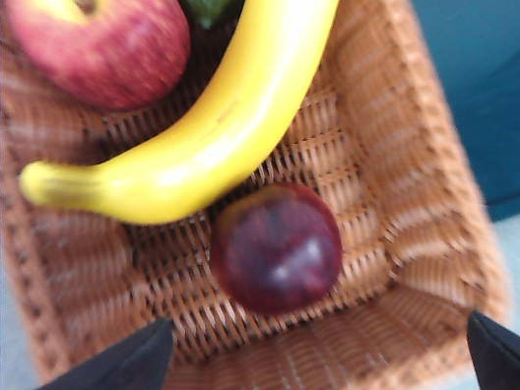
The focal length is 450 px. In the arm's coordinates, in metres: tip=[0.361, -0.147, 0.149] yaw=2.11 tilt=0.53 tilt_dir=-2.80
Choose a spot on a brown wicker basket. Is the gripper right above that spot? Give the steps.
Brown wicker basket: at (256, 382)
Going straight down, the gripper lands at: (306, 315)
Error right in the image ≈ -0.021 m
Error up in the image ≈ -0.031 m
Image right, in the arm's axes = (cos(yaw), sin(yaw)) = (cos(2.11), sin(2.11)) = (-0.513, 0.858)
Image up, in the arm's axes = (-sin(yaw), cos(yaw)) = (-0.858, -0.513)
Move = error right · image right + error up · image up = -0.021 · (-0.513, 0.858) + (-0.031) · (-0.858, -0.513) = (0.037, -0.002) m
New position = tip + move = (0.361, -0.147) + (0.037, -0.002) = (0.398, -0.149) m
Length of the move = √(0.037² + (-0.002)²) = 0.037 m
Lined up (within 0.02 m)? 0.037 ≥ 0.02, so no
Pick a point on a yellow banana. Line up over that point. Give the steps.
Yellow banana: at (168, 177)
Going straight down, the gripper lands at: (306, 315)
Error right in the image ≈ -0.058 m
Error up in the image ≈ 0.058 m
Image right, in the arm's axes = (cos(yaw), sin(yaw)) = (cos(2.11), sin(2.11)) = (-0.513, 0.858)
Image up, in the arm's axes = (-sin(yaw), cos(yaw)) = (-0.858, -0.513)
Move = error right · image right + error up · image up = -0.058 · (-0.513, 0.858) + 0.058 · (-0.858, -0.513) = (-0.020, -0.080) m
New position = tip + move = (0.361, -0.147) + (-0.020, -0.080) = (0.341, -0.227) m
Length of the move = √((-0.020)² + (-0.080)²) = 0.082 m
Lined up already (within 0.02 m)? 0.082 ≥ 0.02, so no
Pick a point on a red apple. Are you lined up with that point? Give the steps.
Red apple: at (109, 41)
Going straight down, the gripper lands at: (306, 315)
Error right in the image ≈ -0.078 m
Error up in the image ≈ 0.109 m
Image right, in the arm's axes = (cos(yaw), sin(yaw)) = (cos(2.11), sin(2.11)) = (-0.513, 0.858)
Image up, in the arm's axes = (-sin(yaw), cos(yaw)) = (-0.858, -0.513)
Move = error right · image right + error up · image up = -0.078 · (-0.513, 0.858) + 0.109 · (-0.858, -0.513) = (-0.054, -0.123) m
New position = tip + move = (0.361, -0.147) + (-0.054, -0.123) = (0.307, -0.270) m
Length of the move = √((-0.054)² + (-0.123)²) = 0.134 m
Lined up (within 0.02 m)? 0.134 ≥ 0.02, so no
